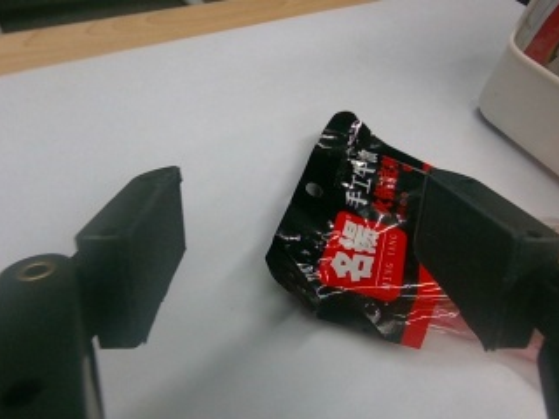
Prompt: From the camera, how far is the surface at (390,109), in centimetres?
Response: Looks like 25.3 centimetres.

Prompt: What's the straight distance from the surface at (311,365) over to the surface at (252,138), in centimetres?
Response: Around 12.2 centimetres.

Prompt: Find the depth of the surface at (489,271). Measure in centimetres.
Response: Its depth is about 7.8 centimetres.

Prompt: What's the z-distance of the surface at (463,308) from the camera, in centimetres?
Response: Roughly 8.7 centimetres.

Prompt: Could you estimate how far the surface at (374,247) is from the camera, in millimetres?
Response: Approximately 163 millimetres.

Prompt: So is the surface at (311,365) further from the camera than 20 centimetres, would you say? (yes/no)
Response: no

